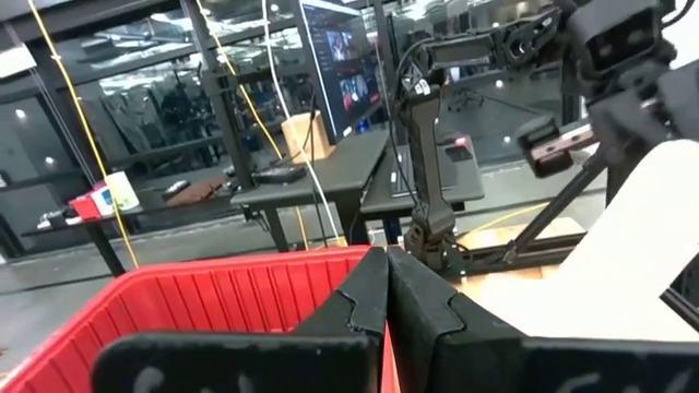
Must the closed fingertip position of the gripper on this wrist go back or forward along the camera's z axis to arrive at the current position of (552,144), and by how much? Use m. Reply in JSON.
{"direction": "forward", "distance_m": 0.213}

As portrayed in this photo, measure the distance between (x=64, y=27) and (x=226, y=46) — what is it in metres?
1.561

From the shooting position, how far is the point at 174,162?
12.879 feet

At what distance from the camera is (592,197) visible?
103.43 inches

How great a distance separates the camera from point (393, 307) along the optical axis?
8.6 cm

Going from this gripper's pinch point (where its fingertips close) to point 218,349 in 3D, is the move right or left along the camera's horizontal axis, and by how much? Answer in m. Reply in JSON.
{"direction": "left", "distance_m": 0.023}

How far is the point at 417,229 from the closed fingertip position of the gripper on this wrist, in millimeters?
638

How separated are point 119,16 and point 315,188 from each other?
3.511 m

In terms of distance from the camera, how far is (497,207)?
285.1 cm

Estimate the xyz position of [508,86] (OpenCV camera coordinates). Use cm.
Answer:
(151.6, -110.6, 342.7)

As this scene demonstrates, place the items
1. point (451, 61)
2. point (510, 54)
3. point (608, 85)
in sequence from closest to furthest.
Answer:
1. point (608, 85)
2. point (510, 54)
3. point (451, 61)

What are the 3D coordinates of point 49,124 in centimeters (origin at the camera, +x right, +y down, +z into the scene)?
(-331.4, -82.2, 382.1)

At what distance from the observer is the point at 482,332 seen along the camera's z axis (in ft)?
0.190

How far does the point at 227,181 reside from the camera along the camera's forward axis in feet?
7.376

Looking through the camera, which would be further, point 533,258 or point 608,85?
point 533,258

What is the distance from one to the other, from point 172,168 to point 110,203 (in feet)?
6.057

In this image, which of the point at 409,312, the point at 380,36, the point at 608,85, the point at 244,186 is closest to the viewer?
the point at 409,312

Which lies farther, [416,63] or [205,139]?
[205,139]

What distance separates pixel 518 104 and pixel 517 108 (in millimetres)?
43

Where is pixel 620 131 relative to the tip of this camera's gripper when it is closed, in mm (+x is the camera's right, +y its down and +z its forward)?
(201, -73, 166)

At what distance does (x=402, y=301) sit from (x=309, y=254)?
0.495m

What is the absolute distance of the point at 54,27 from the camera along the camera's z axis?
3.360 meters

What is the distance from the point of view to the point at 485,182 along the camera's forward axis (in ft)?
10.957

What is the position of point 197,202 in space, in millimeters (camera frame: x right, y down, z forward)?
(-903, 14, 2044)

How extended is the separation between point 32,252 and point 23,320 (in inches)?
75.85

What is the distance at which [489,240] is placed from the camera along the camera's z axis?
832 millimetres

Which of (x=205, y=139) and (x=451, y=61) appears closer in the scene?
(x=451, y=61)
